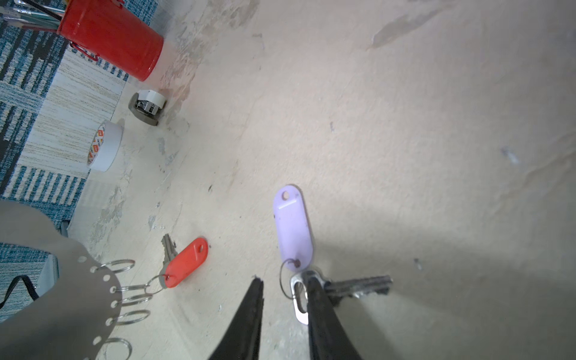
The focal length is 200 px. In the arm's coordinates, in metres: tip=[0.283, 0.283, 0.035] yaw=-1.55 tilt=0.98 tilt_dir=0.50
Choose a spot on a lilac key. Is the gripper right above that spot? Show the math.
Lilac key: pixel (292, 228)
Where the gripper would land: (308, 288)
Offset right in the picture ≈ -0.008 m
Offset up in the picture ≈ 0.031 m
Picture right, in the arm's axes = (cos(yaw), sin(yaw)) = (cos(-1.55), sin(-1.55)) = (0.021, -1.000)
Picture up, in the arm's axes = (-sin(yaw), cos(yaw)) = (1.000, 0.021)
Move = offset right * picture right + offset up * picture up = -0.008 * (0.021, -1.000) + 0.031 * (1.000, 0.021) = (0.031, 0.009) m
Goal = tip + move = (0.283, 0.283) + (0.031, 0.009) = (0.314, 0.292) m
Length of the move = sqrt(0.031^2 + 0.009^2) = 0.032 m
Lined up (within 0.02 m)? 0.032 >= 0.02, so no
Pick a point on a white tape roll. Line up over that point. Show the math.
White tape roll: pixel (104, 147)
Where the gripper would land: (308, 288)
Offset right in the picture ≈ -0.390 m
Offset up in the picture ≈ 0.190 m
Picture right, in the arm's axes = (cos(yaw), sin(yaw)) = (cos(-1.55), sin(-1.55)) = (0.021, -1.000)
Picture up, in the arm's axes = (-sin(yaw), cos(yaw)) = (1.000, 0.021)
Move = offset right * picture right + offset up * picture up = -0.390 * (0.021, -1.000) + 0.190 * (1.000, 0.021) = (0.182, 0.394) m
Goal = tip + move = (0.283, 0.283) + (0.182, 0.394) = (0.465, 0.677) m
Length of the move = sqrt(0.182^2 + 0.394^2) = 0.434 m
Lined up to begin with (within 0.02 m)? 0.434 >= 0.02, so no
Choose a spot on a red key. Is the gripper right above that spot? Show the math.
Red key: pixel (187, 263)
Where the gripper would land: (308, 288)
Offset right in the picture ≈ -0.104 m
Offset up in the picture ≈ 0.011 m
Picture right, in the arm's axes = (cos(yaw), sin(yaw)) = (cos(-1.55), sin(-1.55)) = (0.021, -1.000)
Picture up, in the arm's axes = (-sin(yaw), cos(yaw)) = (1.000, 0.021)
Move = offset right * picture right + offset up * picture up = -0.104 * (0.021, -1.000) + 0.011 * (1.000, 0.021) = (0.009, 0.104) m
Goal = tip + move = (0.283, 0.283) + (0.009, 0.104) = (0.292, 0.387) m
Length of the move = sqrt(0.009^2 + 0.104^2) = 0.104 m
Lined up (within 0.02 m)? 0.104 >= 0.02, so no
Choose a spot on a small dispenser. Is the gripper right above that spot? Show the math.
Small dispenser: pixel (148, 106)
Where the gripper would land: (308, 288)
Offset right in the picture ≈ -0.226 m
Offset up in the picture ≈ 0.200 m
Picture right, in the arm's axes = (cos(yaw), sin(yaw)) = (cos(-1.55), sin(-1.55)) = (0.021, -1.000)
Picture up, in the arm's axes = (-sin(yaw), cos(yaw)) = (1.000, 0.021)
Move = offset right * picture right + offset up * picture up = -0.226 * (0.021, -1.000) + 0.200 * (1.000, 0.021) = (0.195, 0.230) m
Goal = tip + move = (0.283, 0.283) + (0.195, 0.230) = (0.478, 0.513) m
Length of the move = sqrt(0.195^2 + 0.230^2) = 0.302 m
Lined up (within 0.02 m)? 0.302 >= 0.02, so no
